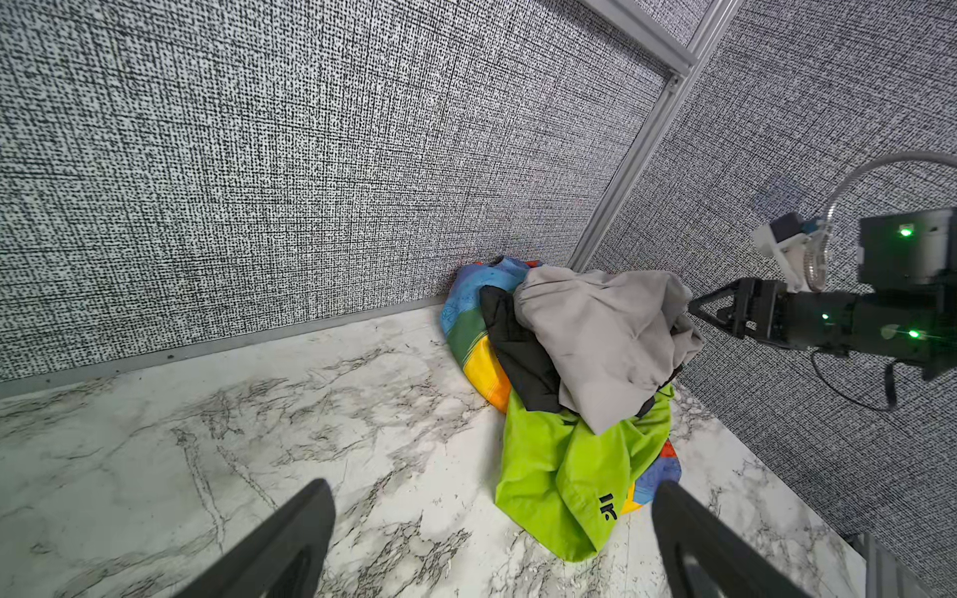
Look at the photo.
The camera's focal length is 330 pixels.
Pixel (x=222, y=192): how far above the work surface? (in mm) Its height is 163 mm.
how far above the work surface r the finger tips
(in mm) The tips are 300 mm up.
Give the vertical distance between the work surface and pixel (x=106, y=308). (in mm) It's 41 mm up.
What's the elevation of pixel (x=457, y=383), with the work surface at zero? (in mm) It's 0 mm up.
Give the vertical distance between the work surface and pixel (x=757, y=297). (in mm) It's 280 mm up.
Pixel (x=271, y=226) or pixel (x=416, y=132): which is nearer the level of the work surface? Pixel (x=271, y=226) is lower.
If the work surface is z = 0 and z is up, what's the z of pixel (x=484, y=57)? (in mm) Its height is 353 mm.
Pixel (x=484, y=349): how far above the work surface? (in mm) It's 43 mm up.
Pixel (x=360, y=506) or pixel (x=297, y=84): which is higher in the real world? Pixel (x=297, y=84) is higher.
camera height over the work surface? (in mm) It's 393 mm up.
